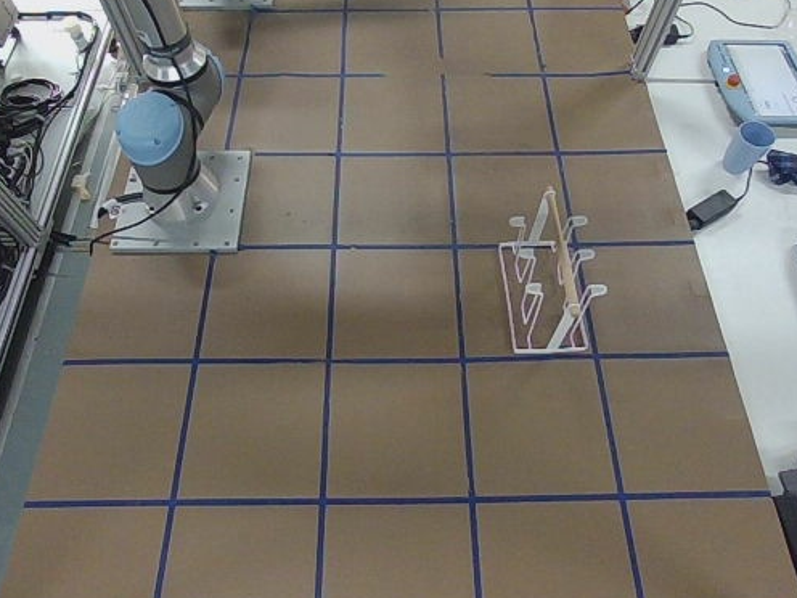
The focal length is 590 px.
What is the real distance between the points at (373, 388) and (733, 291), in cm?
76.9
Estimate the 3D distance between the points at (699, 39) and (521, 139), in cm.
68.3
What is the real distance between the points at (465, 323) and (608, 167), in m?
0.491
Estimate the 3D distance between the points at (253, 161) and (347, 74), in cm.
33.3
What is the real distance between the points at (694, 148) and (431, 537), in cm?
107.3
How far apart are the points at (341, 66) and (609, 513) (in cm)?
111.5
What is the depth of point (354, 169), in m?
1.276
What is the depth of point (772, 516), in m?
0.925
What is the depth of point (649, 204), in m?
1.225
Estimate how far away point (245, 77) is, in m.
1.411
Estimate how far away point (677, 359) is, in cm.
105.6
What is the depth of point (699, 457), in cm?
97.4
